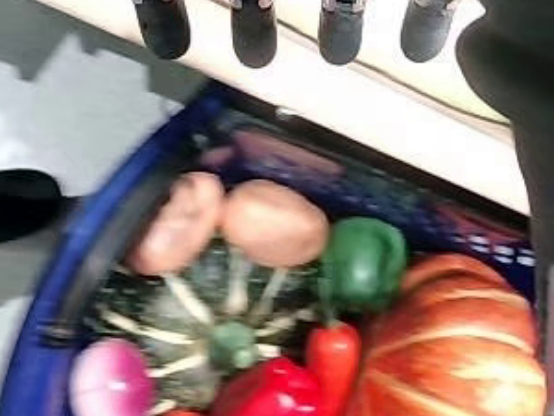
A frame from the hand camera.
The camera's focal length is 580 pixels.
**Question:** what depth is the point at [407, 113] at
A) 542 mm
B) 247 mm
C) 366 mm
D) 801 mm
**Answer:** B

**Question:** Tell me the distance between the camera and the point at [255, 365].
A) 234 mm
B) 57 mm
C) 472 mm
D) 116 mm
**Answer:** C

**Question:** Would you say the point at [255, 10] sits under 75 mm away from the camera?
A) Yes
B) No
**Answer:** B

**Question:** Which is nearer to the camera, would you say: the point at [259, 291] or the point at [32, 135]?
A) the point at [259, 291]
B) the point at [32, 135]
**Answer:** A

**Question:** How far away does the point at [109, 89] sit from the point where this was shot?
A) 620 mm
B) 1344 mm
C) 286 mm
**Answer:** A

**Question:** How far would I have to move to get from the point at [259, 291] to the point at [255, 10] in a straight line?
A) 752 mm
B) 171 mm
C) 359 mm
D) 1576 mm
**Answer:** C

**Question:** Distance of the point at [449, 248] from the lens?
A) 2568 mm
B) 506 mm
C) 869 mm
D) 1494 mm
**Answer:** B

